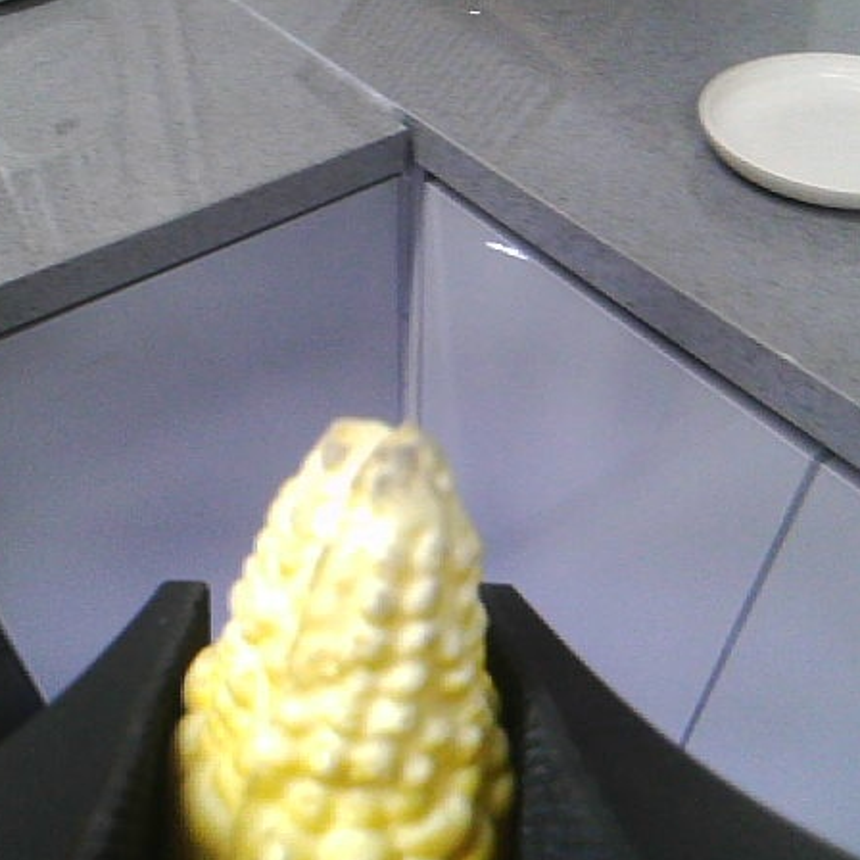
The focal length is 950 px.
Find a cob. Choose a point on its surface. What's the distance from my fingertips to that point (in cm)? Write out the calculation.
Where the fingertips would meet: at (343, 651), depth ≈ 12.0 cm
Cob: at (352, 722), depth ≈ 8.2 cm
Ahead = object depth − fingertip depth = 8.2 − 12.0 = -3.8 cm
Right of the fingertips ≈ 0.1 cm
Down from the fingertips ≈ -0.3 cm
Distance = √(ahead² + right² + down²) = √((-3.8)² + 0.1² + (-0.3)²) = 3.8 cm
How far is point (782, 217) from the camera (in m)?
0.657
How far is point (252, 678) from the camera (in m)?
0.086
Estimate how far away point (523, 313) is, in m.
0.792
